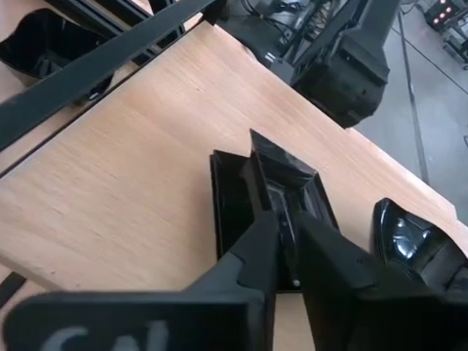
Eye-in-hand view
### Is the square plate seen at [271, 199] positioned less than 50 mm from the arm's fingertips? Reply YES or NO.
YES

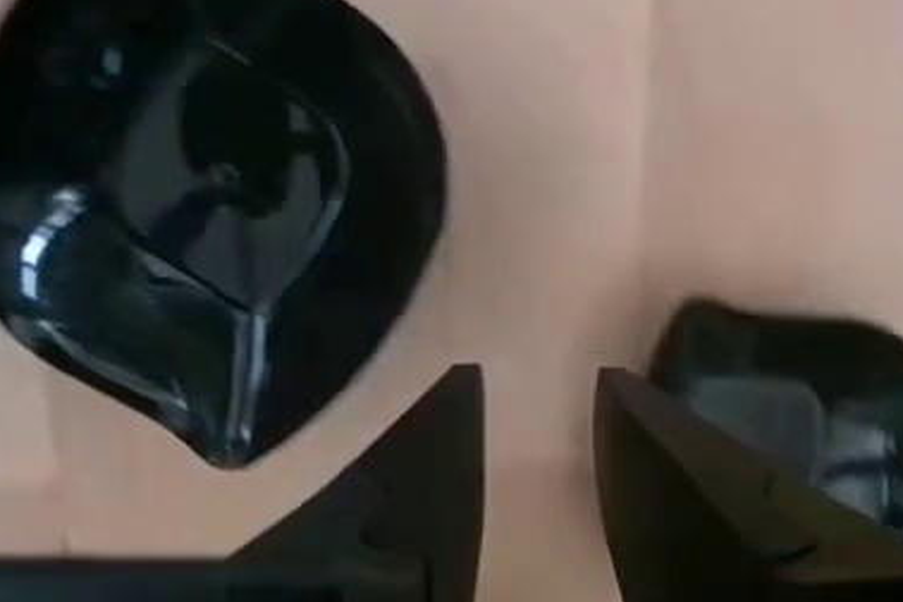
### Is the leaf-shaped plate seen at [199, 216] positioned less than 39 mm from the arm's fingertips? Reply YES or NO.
NO

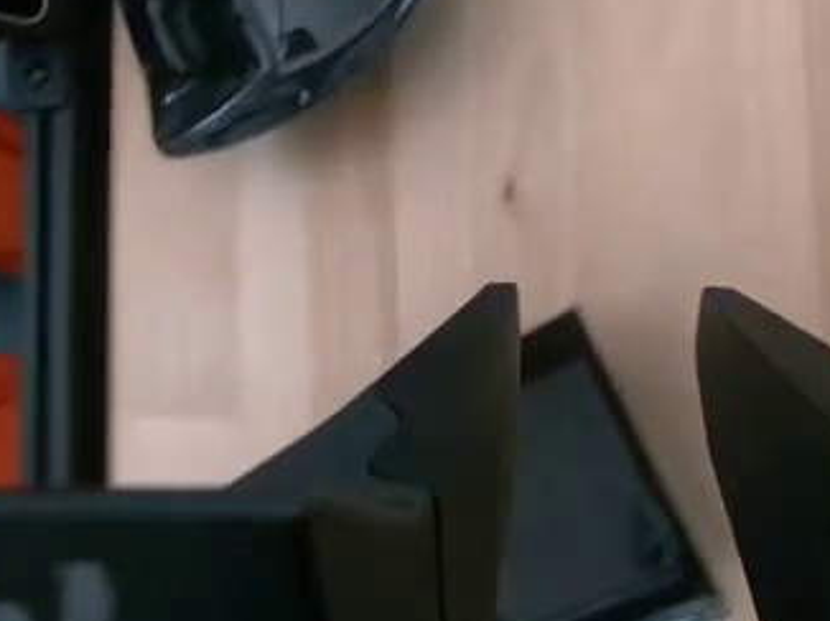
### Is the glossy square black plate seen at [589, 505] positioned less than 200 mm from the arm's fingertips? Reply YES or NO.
YES

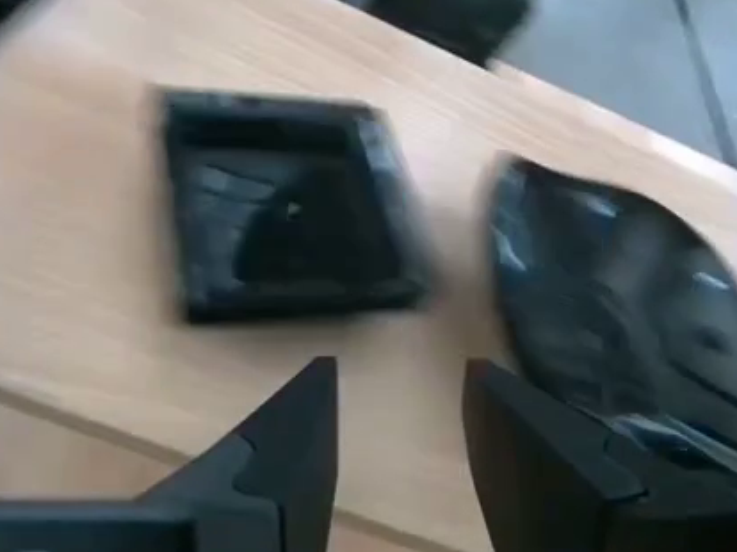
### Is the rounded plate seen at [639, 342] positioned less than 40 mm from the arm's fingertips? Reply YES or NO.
NO

